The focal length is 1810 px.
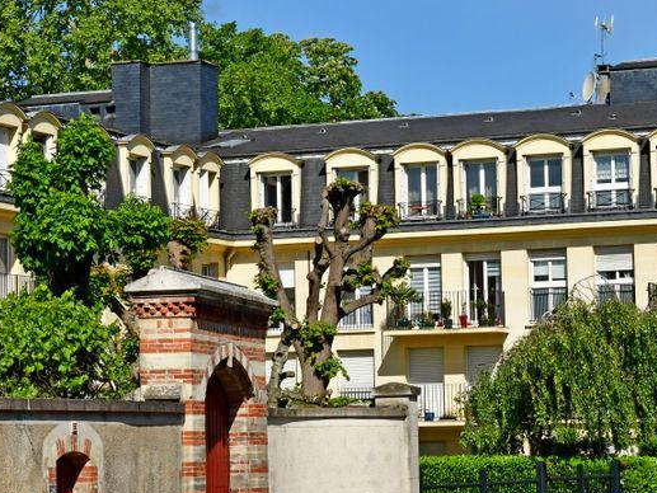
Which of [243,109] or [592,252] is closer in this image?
[592,252]

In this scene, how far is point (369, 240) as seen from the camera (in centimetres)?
3502

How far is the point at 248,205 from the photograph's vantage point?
58.8m

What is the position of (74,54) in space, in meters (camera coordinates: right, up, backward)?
(-9.39, 7.11, -66.82)

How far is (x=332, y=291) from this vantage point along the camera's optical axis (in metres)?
34.9

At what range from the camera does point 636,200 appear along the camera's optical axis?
5599 cm

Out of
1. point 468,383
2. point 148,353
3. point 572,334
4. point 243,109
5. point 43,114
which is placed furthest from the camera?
point 243,109

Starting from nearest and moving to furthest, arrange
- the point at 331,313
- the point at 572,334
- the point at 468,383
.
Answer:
the point at 331,313
the point at 572,334
the point at 468,383

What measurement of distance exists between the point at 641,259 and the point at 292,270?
36.7 feet

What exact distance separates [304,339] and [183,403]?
9.09 metres

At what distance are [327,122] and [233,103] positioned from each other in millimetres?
5798

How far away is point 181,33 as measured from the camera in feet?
228

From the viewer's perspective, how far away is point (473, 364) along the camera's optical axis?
58385mm

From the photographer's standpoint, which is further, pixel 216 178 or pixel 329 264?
pixel 216 178

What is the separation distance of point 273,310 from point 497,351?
3286cm

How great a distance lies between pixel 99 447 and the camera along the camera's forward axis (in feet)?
68.7

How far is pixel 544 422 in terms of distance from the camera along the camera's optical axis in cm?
4091

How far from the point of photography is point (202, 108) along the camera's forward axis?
62.3 metres

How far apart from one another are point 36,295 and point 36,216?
7.60ft

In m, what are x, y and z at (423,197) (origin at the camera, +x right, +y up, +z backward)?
(3.03, 1.56, -57.60)

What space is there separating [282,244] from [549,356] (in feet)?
61.3

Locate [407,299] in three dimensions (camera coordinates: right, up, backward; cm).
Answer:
(165, -111, -3791)

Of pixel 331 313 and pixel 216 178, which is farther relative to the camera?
pixel 216 178
